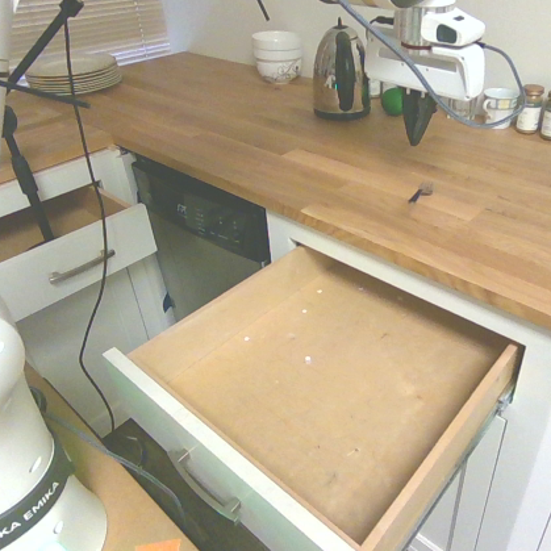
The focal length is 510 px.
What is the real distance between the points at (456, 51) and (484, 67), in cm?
5.2
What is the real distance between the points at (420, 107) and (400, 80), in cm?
5.1
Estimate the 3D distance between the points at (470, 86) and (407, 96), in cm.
12.0
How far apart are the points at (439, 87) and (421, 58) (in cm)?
5.1
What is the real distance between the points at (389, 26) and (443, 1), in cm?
11.0
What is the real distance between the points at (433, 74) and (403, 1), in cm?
14.6
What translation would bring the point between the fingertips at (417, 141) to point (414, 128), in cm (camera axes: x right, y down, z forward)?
-0.7, -1.8, -1.9
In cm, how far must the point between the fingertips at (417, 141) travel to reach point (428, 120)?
4.3
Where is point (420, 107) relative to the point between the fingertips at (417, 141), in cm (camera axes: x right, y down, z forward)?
-0.3, -4.5, -4.7
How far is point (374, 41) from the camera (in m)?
0.797
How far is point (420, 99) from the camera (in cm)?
79.7
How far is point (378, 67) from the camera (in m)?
0.815
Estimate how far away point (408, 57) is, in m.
0.772
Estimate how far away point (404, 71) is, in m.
0.785
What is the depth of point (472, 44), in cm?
70.6
